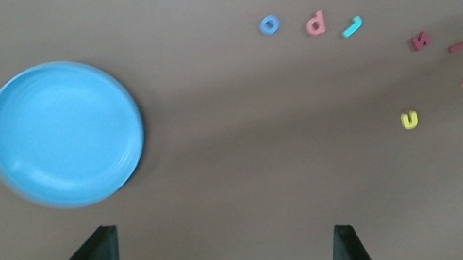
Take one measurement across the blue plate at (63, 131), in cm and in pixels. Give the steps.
Real size ~ 20.0 cm
Edges: (63, 62), (63, 206)
Size in the image = 206 - 62 = 144 px
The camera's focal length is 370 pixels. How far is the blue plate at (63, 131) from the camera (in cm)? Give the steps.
Depth = focal length * real size / size in the image = 370 * 20.0 / 144 = 51.4 cm
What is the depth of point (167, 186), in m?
0.539
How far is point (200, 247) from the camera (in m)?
0.564
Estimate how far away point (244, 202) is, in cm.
56.1
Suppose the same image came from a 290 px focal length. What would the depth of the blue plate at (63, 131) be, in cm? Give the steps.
Depth = focal length * real size / size in the image = 290 * 20.0 / 144 = 40.3 cm
